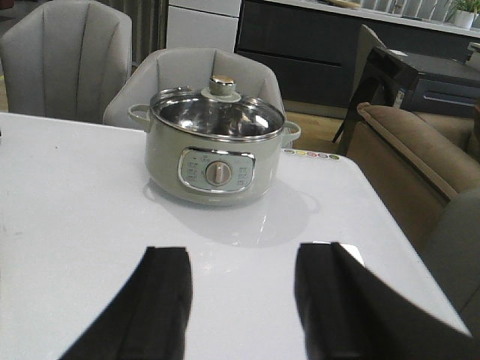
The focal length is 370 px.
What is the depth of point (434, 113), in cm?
175.3
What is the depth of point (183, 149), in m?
0.57
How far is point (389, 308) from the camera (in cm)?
7.8
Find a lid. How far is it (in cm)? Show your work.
Location: (229, 116)
Opposite edges: (154, 96), (284, 120)
Apparent span = √((284 - 154)² + (120 - 96)²) = 132 px
True span ≈ 23.2 cm
Depth = focal length · true span / apparent span = 370 · 23.2 / 132 = 65.0 cm
